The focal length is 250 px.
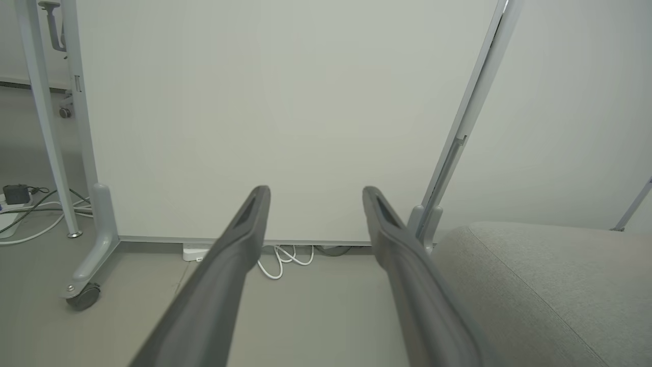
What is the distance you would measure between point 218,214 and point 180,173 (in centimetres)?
16.5

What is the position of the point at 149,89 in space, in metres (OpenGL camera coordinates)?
(-0.417, 0.206, -0.573)

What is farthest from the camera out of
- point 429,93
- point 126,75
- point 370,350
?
point 429,93

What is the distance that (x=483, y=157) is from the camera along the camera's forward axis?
0.842m

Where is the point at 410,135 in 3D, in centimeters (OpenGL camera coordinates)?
(25.6, 12.5, -75.4)

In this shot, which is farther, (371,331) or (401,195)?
(401,195)

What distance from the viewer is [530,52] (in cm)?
70.4

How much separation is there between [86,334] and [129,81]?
58.7 cm

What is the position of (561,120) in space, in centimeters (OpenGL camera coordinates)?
(81.7, 19.6, -82.9)

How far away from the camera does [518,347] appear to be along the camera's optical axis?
39.8 cm

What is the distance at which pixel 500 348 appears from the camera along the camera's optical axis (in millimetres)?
425

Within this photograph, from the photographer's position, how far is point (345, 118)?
69.5cm

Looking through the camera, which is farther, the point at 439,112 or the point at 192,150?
the point at 439,112

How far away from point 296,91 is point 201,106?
0.240 metres

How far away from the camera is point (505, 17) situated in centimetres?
65.3

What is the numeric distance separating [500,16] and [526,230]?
57.2 centimetres

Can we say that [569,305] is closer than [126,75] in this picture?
Yes

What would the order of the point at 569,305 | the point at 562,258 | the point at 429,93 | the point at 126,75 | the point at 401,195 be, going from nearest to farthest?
1. the point at 569,305
2. the point at 562,258
3. the point at 126,75
4. the point at 429,93
5. the point at 401,195

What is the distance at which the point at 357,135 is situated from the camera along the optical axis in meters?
0.724

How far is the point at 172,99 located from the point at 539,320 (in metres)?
0.860

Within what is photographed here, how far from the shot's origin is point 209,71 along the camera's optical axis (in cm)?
58.1

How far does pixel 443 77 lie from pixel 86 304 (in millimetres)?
1102

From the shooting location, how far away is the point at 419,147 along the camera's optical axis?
30.69 inches
